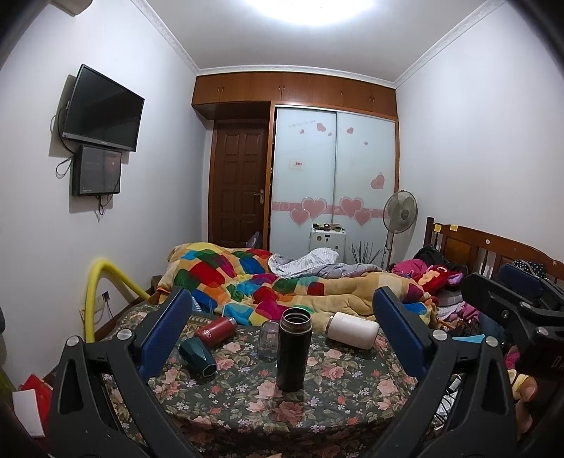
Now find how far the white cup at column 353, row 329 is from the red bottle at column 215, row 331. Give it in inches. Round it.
The white cup at column 353, row 329 lies at a distance from the red bottle at column 215, row 331 of about 14 inches.

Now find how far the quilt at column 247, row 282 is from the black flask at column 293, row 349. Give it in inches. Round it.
The quilt at column 247, row 282 lies at a distance from the black flask at column 293, row 349 of about 31 inches.

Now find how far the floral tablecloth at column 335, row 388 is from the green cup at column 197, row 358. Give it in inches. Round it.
The floral tablecloth at column 335, row 388 lies at a distance from the green cup at column 197, row 358 of about 12 inches.

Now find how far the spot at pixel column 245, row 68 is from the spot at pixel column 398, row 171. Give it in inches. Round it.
The spot at pixel column 245, row 68 lies at a distance from the spot at pixel column 398, row 171 of about 88 inches.

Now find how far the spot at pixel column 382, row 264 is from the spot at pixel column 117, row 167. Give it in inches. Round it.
The spot at pixel column 382, row 264 lies at a distance from the spot at pixel column 117, row 167 of about 101 inches.

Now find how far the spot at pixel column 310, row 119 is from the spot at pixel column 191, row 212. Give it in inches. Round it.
The spot at pixel column 310, row 119 lies at a distance from the spot at pixel column 191, row 212 of about 74 inches.

